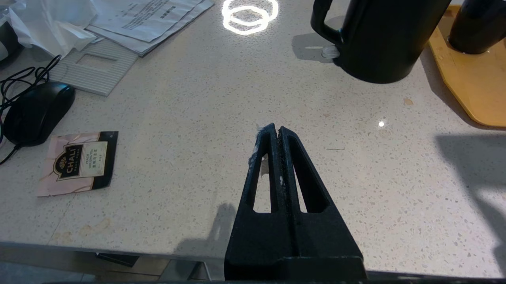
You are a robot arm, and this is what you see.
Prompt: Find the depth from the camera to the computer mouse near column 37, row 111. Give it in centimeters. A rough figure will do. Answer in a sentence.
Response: The depth of the computer mouse near column 37, row 111 is 37 cm.

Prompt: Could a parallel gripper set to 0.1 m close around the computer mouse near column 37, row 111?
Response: yes

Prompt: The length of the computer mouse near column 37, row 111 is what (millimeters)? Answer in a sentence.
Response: End to end, the computer mouse near column 37, row 111 spans about 110 mm.

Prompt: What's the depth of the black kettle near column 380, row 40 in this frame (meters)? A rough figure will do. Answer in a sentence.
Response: The distance between the lens and the black kettle near column 380, row 40 is 0.35 m.

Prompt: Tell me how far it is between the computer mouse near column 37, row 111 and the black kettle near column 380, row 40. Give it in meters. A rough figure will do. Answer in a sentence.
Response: The direct distance between the computer mouse near column 37, row 111 and the black kettle near column 380, row 40 works out to 0.51 m.

